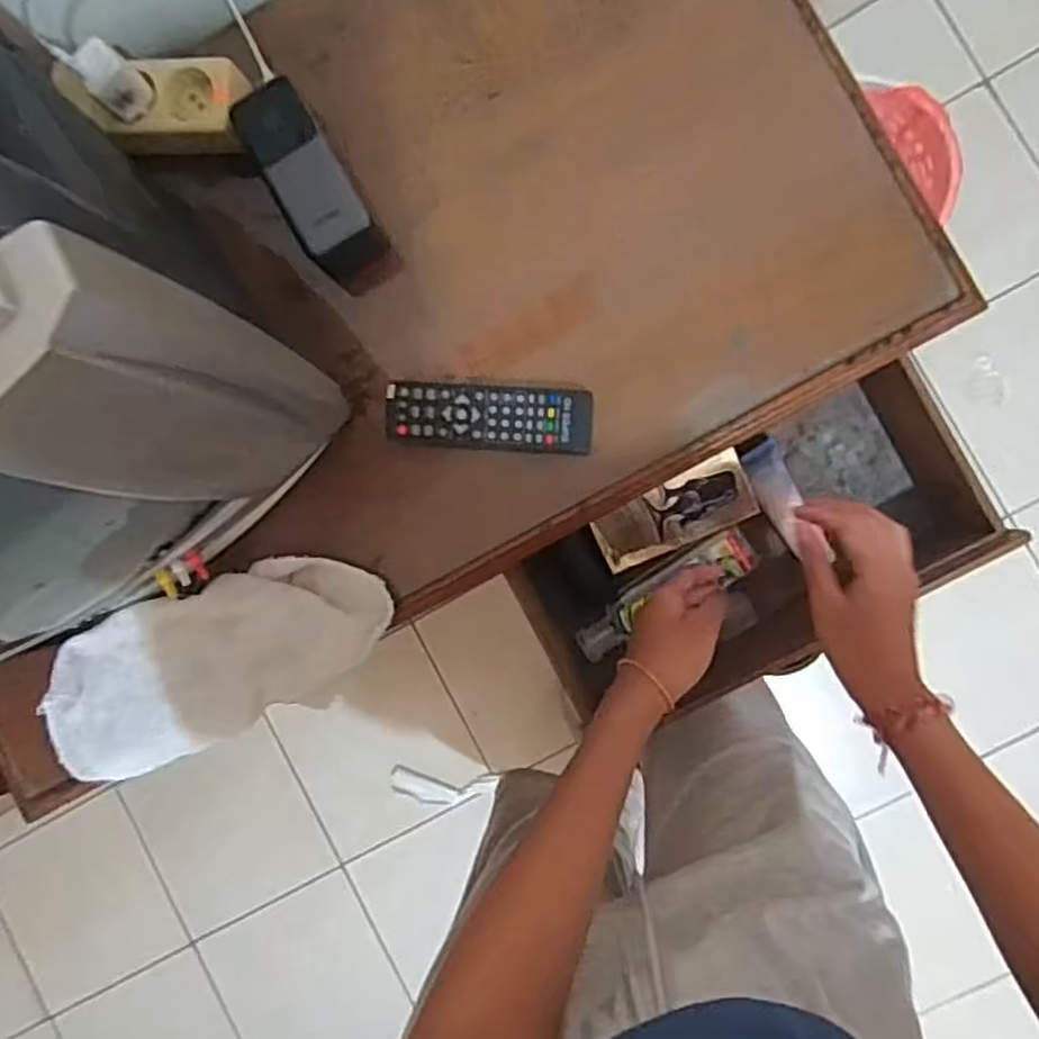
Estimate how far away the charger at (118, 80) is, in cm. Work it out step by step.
Opposite edges: (76, 50), (149, 111)
Physical size parallel to the image plane ≈ 6.8 cm
Size in the image = √((149 − 76)² + (111 − 50)²) = 95 px
Focal length ≈ 800 px
Distance = focal length × physical size ÷ size in the image = 800 × 6.8 ÷ 95 = 57.3 cm
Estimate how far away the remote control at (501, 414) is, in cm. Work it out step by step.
Opposite edges: (385, 411), (593, 423)
Physical size parallel to the image plane ≈ 15.2 cm
Size in the image = √((593 − 385)² + (423 − 411)²) = 208 px
Distance = focal length × physical size ÷ size in the image = 800 × 15.2 ÷ 208 = 58.5 cm
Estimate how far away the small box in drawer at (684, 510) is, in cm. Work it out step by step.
Opposite edges: (599, 548), (746, 478)
Physical size parallel to the image plane ≈ 14.0 cm
Size in the image = √((746 − 599)² + (548 − 478)²) = 163 px
Distance = focal length × physical size ÷ size in the image = 800 × 14.0 ÷ 163 = 68.7 cm
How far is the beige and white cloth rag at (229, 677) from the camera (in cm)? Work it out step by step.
Opposite edges: (46, 725), (390, 591)
Physical size parallel to the image plane ≈ 28.2 cm
Size in the image = √((390 − 46)² + (725 − 591)²) = 369 px
Distance = focal length × physical size ÷ size in the image = 800 × 28.2 ÷ 369 = 61.1 cm
